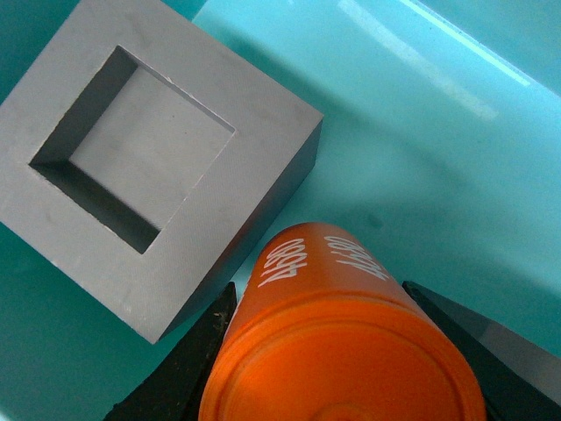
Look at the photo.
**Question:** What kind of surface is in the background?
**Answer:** A smooth, shiny teal surface

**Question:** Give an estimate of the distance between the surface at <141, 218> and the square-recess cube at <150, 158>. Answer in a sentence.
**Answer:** Measured point to point, the surface at <141, 218> and the square-recess cube at <150, 158> are 2.2 cm apart.

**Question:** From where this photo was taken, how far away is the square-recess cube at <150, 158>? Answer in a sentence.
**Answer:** From the viewpoint of this photo, the square-recess cube at <150, 158> is 12.5 cm away.

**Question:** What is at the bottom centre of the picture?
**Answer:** An orange rounded object with white markings

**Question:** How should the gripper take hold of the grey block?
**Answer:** Close the fingers on two opposite outer sides of the block and keep it level as it lifts.

